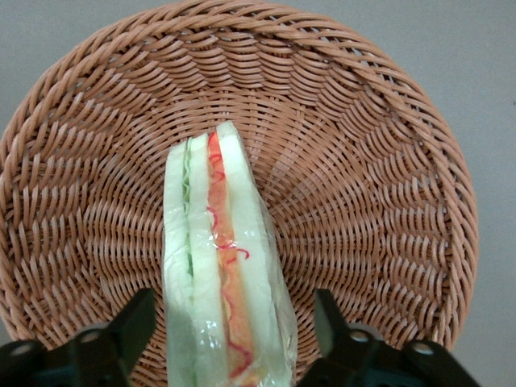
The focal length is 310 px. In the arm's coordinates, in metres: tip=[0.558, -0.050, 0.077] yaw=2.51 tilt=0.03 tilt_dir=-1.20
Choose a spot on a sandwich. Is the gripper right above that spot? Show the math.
Sandwich: at (222, 266)
Where the gripper would land: (236, 297)
Error right in the image ≈ -0.005 m
Error up in the image ≈ 0.025 m
Image right, in the arm's axes = (cos(yaw), sin(yaw)) = (cos(2.51), sin(2.51)) = (-0.807, 0.590)
Image up, in the arm's axes = (-sin(yaw), cos(yaw)) = (-0.590, -0.807)
Move = error right × image right + error up × image up = -0.005 × (-0.807, 0.590) + 0.025 × (-0.590, -0.807) = (-0.011, -0.023) m
Goal = tip + move = (0.558, -0.050) + (-0.011, -0.023) = (0.547, -0.073) m
Length of the move = √((-0.011)² + (-0.023)²) = 0.025 m
Lined up (within 0.02 m)? 0.025 ≥ 0.02, so no
